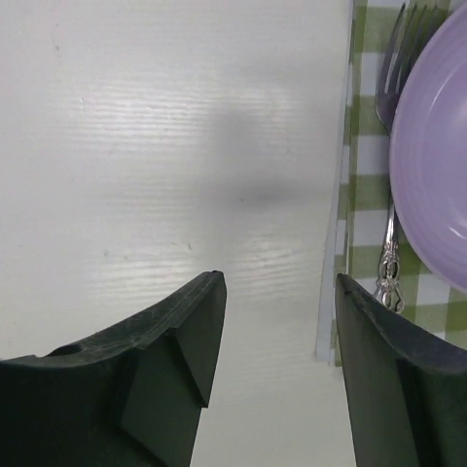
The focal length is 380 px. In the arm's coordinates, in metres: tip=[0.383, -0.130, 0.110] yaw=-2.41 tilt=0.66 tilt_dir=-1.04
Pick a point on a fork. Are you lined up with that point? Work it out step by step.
Fork: pixel (392, 233)
Going straight down, the gripper lands at: (261, 225)
Offset right in the picture ≈ 0.088 m
Offset up in the picture ≈ -0.008 m
Picture right, in the arm's axes = (cos(yaw), sin(yaw)) = (cos(-2.41), sin(-2.41)) = (-0.744, -0.668)
Picture up, in the arm's axes = (-sin(yaw), cos(yaw)) = (0.668, -0.744)
Move = offset right * picture right + offset up * picture up = 0.088 * (-0.744, -0.668) + (-0.008) * (0.668, -0.744) = (-0.071, -0.053) m
Goal = tip + move = (0.383, -0.130) + (-0.071, -0.053) = (0.312, -0.183) m
Distance to move = sqrt((-0.071)^2 + (-0.053)^2) = 0.089 m
Lined up (within 0.02 m)? 0.089 >= 0.02, so no
